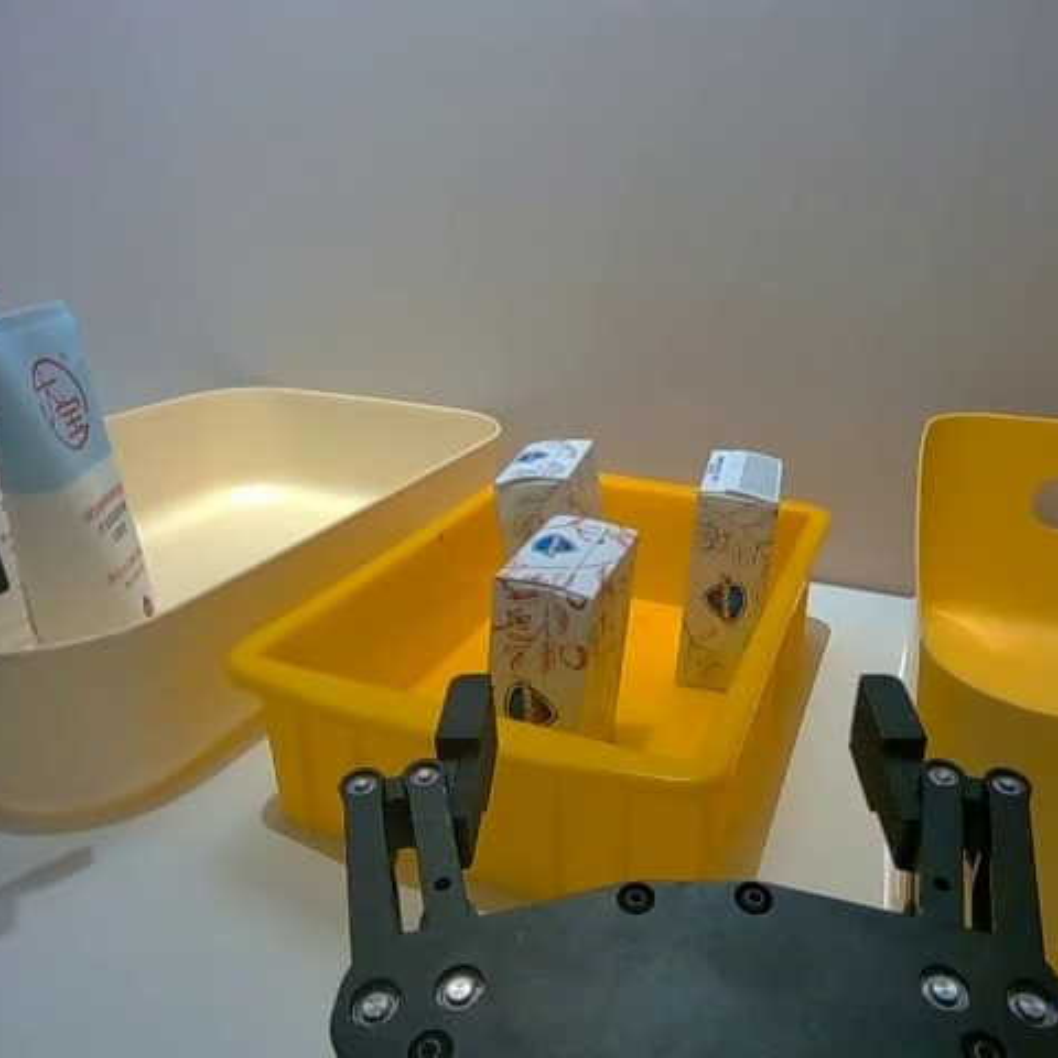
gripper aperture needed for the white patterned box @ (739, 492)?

3.3 centimetres.

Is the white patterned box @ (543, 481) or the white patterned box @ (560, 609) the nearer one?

The white patterned box @ (560, 609).

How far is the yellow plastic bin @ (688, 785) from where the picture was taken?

24.4 centimetres.

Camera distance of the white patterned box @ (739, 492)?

37.2 centimetres.

